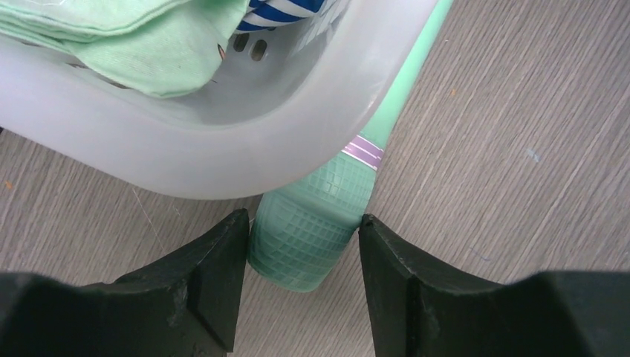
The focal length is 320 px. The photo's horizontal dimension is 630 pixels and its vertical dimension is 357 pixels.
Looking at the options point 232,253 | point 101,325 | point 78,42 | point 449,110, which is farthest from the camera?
point 449,110

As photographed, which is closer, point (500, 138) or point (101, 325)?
point (101, 325)

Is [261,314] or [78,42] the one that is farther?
[261,314]

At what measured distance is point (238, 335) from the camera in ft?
0.570

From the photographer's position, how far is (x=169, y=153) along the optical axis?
62 millimetres

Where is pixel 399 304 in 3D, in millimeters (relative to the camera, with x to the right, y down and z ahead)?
(23, 32, 85)

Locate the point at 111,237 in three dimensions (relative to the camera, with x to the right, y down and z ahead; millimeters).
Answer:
(-105, 29, 167)

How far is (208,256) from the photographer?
9.2 cm

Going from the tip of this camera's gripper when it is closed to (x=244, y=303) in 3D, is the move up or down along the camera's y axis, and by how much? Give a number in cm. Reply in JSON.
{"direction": "down", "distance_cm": 4.7}

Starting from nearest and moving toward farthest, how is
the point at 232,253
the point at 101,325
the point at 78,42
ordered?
1. the point at 101,325
2. the point at 78,42
3. the point at 232,253

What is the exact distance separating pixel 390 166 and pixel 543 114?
8.3 centimetres

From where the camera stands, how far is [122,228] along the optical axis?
167mm

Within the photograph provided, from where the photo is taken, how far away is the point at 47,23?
6.6cm

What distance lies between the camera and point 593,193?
0.551 feet

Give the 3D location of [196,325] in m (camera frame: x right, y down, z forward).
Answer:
(-0.029, 0.036, 0.080)

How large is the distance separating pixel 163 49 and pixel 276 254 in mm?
85

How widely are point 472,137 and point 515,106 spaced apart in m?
0.027

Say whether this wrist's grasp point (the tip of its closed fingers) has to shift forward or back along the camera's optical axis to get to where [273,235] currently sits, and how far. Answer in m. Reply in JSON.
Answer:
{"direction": "back", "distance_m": 0.019}

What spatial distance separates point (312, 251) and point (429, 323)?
71 millimetres

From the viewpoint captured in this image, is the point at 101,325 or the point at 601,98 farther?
the point at 601,98

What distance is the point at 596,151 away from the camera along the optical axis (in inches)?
6.52

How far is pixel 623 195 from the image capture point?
0.168 m

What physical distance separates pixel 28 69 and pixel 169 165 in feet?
0.107

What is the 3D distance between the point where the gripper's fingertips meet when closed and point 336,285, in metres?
0.046

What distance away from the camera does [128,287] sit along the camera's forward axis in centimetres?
6.2

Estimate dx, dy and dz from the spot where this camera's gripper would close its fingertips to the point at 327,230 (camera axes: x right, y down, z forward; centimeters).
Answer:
(1.0, 0.1, -2.0)

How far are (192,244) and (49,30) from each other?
0.067 m
